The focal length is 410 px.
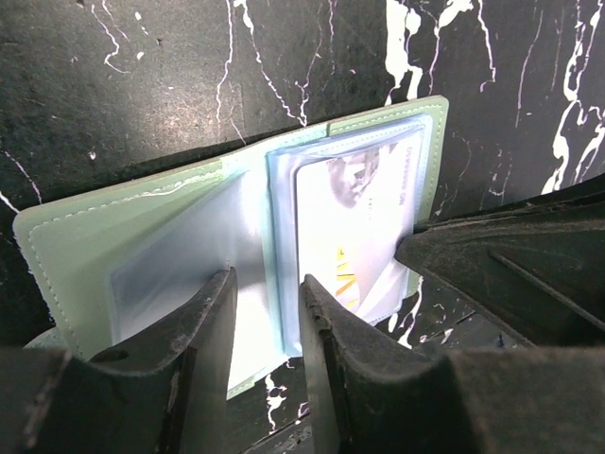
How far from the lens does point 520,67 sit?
20.3cm

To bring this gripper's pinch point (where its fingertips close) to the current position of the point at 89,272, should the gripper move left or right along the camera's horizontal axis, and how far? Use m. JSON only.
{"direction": "left", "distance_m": 0.050}

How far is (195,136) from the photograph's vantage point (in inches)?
4.79

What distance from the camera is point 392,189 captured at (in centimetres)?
17.2

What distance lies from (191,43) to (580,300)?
0.16m

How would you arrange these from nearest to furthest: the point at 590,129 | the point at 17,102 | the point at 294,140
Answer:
the point at 17,102 < the point at 294,140 < the point at 590,129

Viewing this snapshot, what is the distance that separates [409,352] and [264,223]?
3.15 inches

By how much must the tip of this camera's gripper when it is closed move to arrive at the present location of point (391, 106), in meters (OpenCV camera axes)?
(0.049, -0.066, 0.014)

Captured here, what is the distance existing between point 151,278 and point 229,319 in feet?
0.10

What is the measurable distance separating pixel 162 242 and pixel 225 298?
0.03 metres

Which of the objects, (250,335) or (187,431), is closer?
(187,431)

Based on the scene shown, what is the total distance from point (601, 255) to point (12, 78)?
18.9 centimetres

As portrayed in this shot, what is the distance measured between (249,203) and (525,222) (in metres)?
0.10

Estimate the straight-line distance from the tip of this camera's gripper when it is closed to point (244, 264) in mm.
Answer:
10

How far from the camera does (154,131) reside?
0.11 m

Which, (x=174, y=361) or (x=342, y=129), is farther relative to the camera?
(x=342, y=129)

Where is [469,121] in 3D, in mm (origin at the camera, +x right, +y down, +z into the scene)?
(78, -49, 198)

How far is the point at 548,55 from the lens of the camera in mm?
214

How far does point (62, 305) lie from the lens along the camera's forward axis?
0.12m

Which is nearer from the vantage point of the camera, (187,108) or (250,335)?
(187,108)

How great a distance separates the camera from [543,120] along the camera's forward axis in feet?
0.78

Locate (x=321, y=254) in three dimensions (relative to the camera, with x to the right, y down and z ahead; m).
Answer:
(0.007, 0.011, 0.163)

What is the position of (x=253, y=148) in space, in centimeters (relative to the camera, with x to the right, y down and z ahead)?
(-1.6, -2.6, 13.4)

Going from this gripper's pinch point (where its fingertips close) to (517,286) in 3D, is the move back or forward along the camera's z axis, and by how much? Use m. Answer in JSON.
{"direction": "forward", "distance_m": 0.019}

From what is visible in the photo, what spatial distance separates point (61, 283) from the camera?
0.374ft

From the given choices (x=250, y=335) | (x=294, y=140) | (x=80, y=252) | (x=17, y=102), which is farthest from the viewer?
(x=250, y=335)

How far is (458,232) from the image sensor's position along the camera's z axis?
0.559 feet
